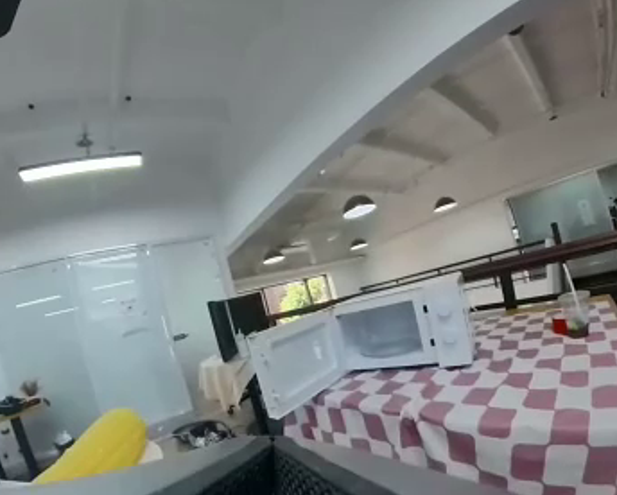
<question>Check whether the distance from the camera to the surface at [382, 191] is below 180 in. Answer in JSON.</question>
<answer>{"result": false}</answer>
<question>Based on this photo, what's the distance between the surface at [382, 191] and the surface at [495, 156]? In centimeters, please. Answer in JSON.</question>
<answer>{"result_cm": 251.6}</answer>
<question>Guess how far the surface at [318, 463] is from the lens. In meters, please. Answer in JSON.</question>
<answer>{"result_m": 0.074}</answer>
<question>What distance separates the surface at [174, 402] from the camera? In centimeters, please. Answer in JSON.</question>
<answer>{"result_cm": 282.8}</answer>
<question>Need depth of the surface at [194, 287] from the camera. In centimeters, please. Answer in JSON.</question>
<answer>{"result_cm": 352.7}</answer>
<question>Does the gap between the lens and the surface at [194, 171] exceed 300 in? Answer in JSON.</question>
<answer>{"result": false}</answer>
